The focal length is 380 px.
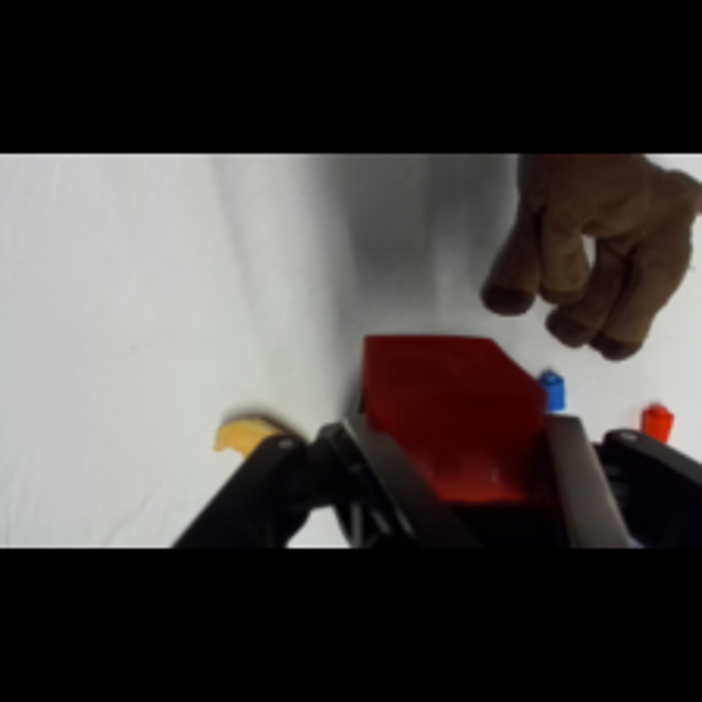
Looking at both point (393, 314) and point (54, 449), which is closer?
point (393, 314)

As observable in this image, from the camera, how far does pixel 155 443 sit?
13.83 inches

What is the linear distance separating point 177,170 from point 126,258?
81mm

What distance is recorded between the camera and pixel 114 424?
0.35 metres

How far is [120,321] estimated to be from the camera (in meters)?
0.32

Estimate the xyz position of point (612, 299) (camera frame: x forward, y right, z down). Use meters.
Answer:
(0.268, 0.184, -0.040)

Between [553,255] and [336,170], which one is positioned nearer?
[553,255]

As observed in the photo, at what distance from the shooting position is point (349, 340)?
31.2 centimetres

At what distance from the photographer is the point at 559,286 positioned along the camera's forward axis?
26.6 cm

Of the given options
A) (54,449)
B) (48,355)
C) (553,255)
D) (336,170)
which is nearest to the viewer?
(553,255)

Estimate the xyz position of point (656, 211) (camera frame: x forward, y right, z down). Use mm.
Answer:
(228, 183, -87)

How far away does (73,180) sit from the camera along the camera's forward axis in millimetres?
287

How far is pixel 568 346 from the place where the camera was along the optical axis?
0.935 ft

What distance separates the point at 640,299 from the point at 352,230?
0.667 ft

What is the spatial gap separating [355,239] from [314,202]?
1.60 inches

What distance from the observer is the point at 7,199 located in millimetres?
294

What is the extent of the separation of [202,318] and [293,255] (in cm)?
9.3

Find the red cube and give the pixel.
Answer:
(459, 415)
